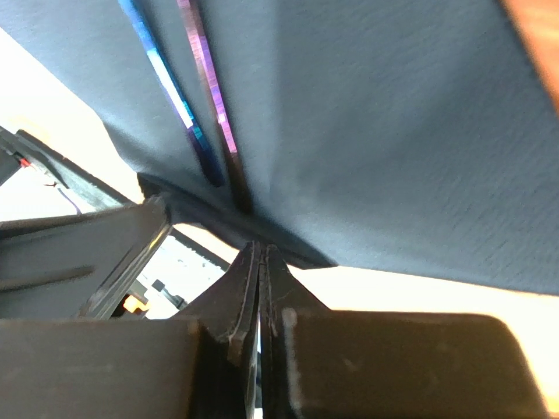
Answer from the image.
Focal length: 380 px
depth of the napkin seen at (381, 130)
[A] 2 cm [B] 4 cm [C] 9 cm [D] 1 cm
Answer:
C
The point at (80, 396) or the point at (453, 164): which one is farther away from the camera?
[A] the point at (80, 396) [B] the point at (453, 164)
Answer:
B
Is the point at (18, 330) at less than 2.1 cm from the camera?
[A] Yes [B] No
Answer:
B
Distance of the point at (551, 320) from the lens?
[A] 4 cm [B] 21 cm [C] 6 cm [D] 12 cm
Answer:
D
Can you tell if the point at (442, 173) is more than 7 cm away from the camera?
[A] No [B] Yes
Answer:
B
